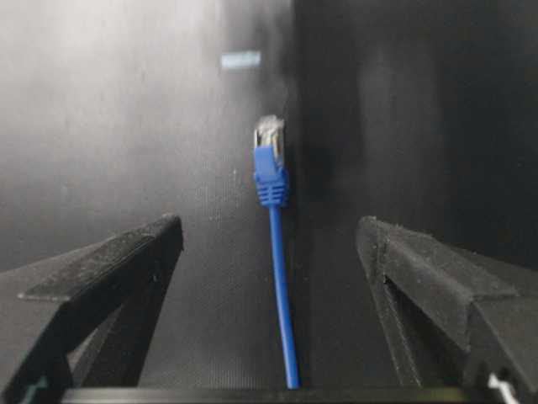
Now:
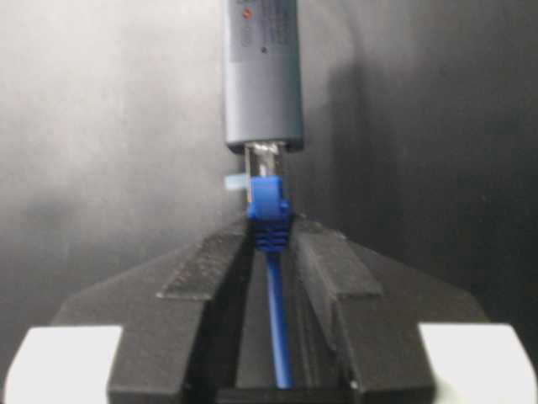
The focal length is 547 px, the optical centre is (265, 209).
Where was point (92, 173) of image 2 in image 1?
[101, 39]
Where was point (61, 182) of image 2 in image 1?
[71, 47]
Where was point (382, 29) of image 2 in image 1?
out of view
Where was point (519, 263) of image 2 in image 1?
[511, 117]
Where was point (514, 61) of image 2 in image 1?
out of view
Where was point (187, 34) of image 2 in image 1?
out of view
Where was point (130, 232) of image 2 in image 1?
[138, 92]
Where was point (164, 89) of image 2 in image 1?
out of view
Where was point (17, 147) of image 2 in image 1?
[28, 16]
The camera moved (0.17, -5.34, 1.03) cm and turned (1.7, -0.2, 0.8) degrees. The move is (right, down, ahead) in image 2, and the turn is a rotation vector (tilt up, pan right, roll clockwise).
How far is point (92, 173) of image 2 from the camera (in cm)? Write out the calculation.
Match in image 1: (101, 39)
Lens distortion: small
With the camera's turn undone = (101, 39) rotated by (-1.7, 0.2, -0.8) degrees = (102, 59)
Disparity in y = 59 − 173 = -114 px
Pixels from centre = 59 − 209 = -150 px
Depth = (focal length × move down − pixels from centre × move ahead) ÷ disparity = (547 × (-5.34) − (-150) × 1.03) ÷ (-114) = (-2920.98 − (-154.5)) ÷ (-114) = -2766.48 ÷ (-114) = 24.3 cm
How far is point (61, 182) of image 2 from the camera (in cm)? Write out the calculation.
Match in image 1: (71, 47)
Lens distortion: small
With the camera's turn undone = (71, 47) rotated by (-1.7, 0.2, -0.8) degrees = (73, 67)
Disparity in y = 67 − 182 = -115 px
Pixels from centre = 67 − 209 = -142 px
Depth = (focal length × move down − pixels from centre × move ahead) ÷ disparity = (547 × (-5.34) − (-142) × 1.03) ÷ (-115) = (-2920.98 − (-146.26)) ÷ (-115) = -2774.72 ÷ (-115) = 24.1 cm
